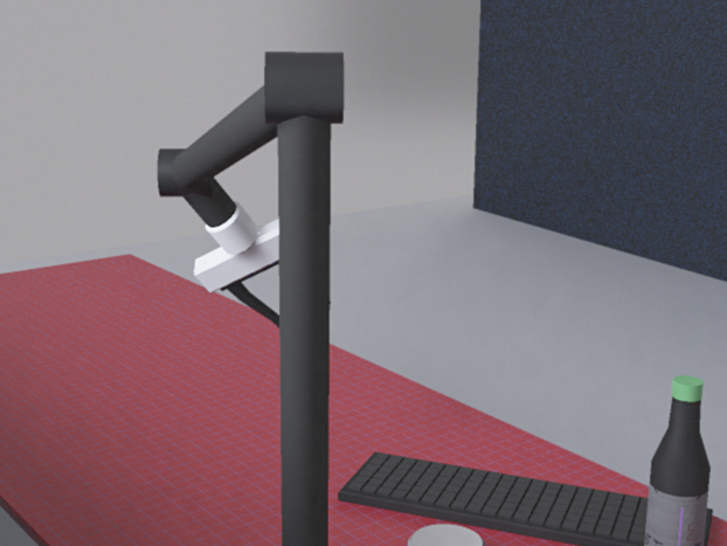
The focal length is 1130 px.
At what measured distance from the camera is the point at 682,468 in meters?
1.167

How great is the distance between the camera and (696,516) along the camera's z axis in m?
1.180

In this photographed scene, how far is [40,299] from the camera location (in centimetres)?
222.5

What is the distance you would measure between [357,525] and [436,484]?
12.6 cm

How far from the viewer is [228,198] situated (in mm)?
1285

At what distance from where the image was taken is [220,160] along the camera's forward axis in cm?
106.7

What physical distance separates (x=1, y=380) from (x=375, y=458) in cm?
66.9

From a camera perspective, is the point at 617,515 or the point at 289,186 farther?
the point at 617,515

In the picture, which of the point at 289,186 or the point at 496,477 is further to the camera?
the point at 496,477

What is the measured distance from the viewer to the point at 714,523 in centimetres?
136.3

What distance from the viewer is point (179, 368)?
6.085 feet

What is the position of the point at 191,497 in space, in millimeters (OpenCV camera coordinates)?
(-214, 279, 1408)

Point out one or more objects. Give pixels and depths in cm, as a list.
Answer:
- keyboard (504,503): 136.8 cm
- bottle (678,497): 117.3 cm

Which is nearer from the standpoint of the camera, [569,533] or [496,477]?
[569,533]

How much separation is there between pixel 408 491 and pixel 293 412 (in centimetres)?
51.0

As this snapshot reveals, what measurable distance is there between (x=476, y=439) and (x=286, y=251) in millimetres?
789

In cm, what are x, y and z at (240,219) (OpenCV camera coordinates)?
(-14.1, -6.1, 129.0)

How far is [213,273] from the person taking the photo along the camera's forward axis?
52.72 inches
